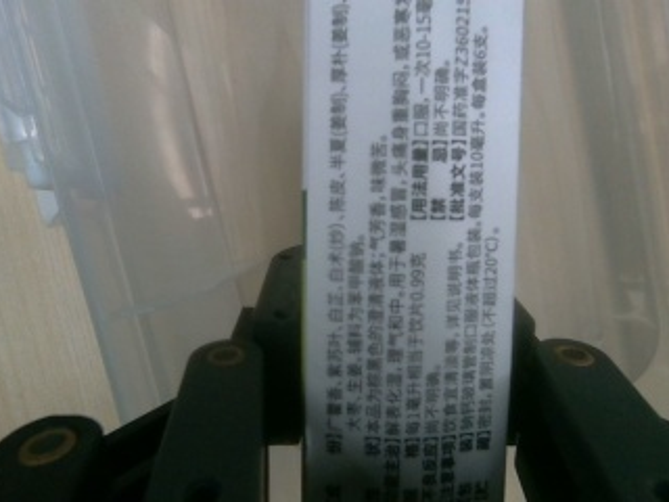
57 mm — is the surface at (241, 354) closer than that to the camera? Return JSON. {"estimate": false}
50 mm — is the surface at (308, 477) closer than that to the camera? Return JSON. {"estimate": false}
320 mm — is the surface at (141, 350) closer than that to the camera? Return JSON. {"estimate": true}
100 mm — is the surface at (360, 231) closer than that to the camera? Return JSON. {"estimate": true}
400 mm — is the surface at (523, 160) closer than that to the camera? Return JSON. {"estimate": true}
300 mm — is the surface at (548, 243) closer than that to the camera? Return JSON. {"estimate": true}
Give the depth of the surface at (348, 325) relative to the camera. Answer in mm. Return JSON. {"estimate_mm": 66}
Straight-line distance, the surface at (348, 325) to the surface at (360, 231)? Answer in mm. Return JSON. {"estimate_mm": 14}
